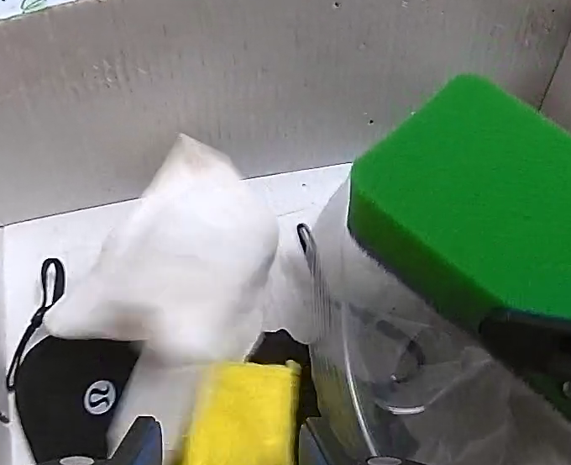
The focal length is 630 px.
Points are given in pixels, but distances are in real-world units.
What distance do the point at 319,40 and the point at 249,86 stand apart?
0.112 feet

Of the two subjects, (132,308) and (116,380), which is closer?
(132,308)

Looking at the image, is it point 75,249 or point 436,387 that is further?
point 75,249

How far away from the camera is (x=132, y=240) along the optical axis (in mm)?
200

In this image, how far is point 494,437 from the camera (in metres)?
0.209

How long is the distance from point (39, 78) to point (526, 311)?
185mm

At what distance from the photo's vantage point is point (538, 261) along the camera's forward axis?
159mm

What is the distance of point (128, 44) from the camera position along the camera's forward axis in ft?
0.725

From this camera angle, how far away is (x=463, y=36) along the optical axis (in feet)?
0.839

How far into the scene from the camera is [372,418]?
0.634 ft

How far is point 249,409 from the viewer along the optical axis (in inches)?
6.29

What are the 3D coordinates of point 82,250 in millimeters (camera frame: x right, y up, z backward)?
(-90, -7, -271)

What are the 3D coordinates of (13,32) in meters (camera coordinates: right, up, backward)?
(-0.095, 0.073, -0.201)

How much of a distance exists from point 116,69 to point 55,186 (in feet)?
0.219

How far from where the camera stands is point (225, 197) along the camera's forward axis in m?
0.222

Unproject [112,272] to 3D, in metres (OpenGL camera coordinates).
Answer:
(-0.055, -0.013, -0.197)

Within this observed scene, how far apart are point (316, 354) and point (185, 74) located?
0.118 m

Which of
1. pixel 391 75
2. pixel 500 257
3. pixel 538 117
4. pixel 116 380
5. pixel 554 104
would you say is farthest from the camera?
pixel 554 104

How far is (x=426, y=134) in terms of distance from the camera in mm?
184

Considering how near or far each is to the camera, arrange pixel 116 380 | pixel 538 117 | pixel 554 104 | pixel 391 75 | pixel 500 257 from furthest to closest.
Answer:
pixel 554 104 → pixel 391 75 → pixel 116 380 → pixel 538 117 → pixel 500 257

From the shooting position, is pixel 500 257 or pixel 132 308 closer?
pixel 500 257

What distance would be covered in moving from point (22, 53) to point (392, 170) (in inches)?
5.41

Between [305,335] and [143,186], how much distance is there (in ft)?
0.353
